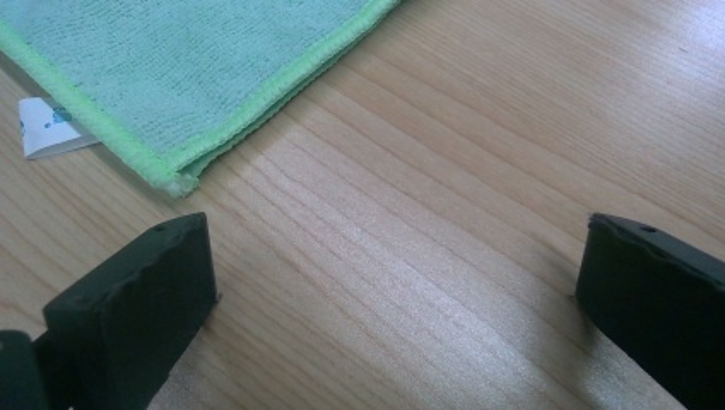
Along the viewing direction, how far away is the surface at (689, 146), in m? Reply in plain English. Approximately 0.116 metres.
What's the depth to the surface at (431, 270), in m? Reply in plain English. Maybe 0.098 metres.
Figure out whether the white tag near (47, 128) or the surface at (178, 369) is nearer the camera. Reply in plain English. The closer one is the surface at (178, 369).
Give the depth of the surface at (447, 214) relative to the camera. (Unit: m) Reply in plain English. The surface at (447, 214) sits about 0.106 metres away.
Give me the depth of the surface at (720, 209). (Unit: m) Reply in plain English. Depth: 0.106 metres.
